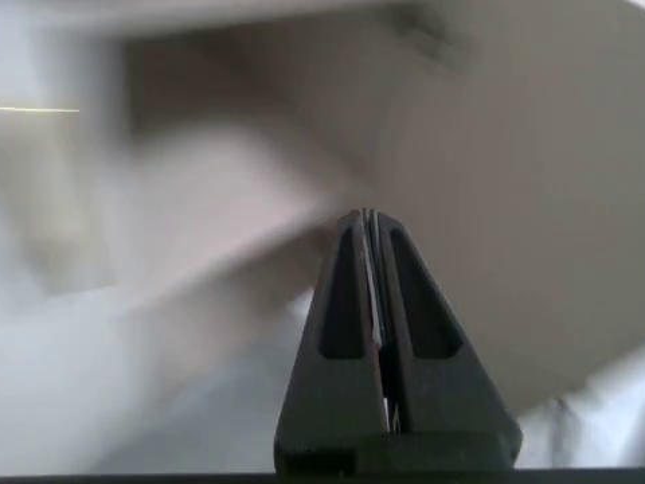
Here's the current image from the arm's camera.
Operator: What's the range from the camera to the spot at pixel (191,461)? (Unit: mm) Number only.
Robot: 732
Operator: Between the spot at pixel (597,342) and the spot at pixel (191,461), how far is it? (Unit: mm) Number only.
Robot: 652
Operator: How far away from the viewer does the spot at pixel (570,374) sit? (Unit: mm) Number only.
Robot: 618
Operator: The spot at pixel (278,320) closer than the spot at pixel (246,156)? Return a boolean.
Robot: false
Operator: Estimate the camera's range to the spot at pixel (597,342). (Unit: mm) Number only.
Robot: 561
